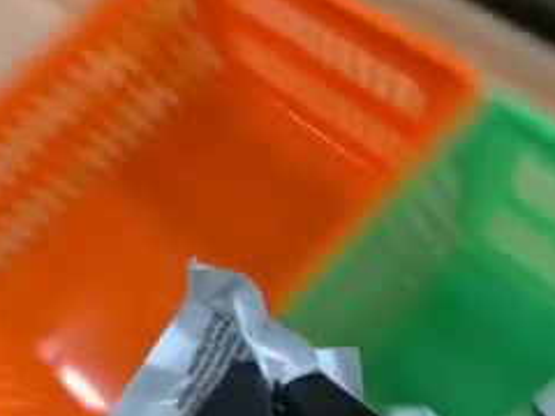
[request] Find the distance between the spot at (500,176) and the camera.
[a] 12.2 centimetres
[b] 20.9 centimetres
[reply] [b] 20.9 centimetres
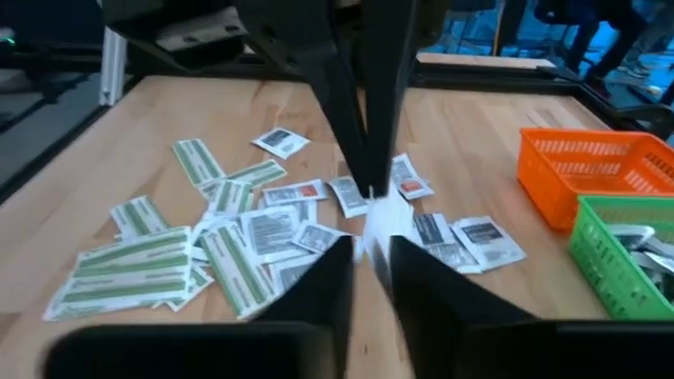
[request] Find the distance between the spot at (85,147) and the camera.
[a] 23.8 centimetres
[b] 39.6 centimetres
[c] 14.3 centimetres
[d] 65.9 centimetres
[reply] [b] 39.6 centimetres
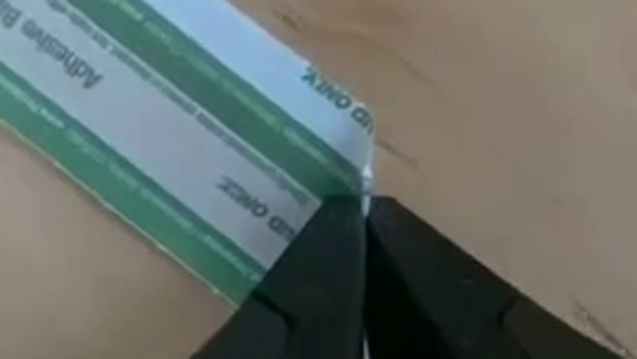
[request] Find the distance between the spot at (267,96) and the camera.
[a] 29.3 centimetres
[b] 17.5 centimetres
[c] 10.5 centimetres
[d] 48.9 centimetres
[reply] [c] 10.5 centimetres
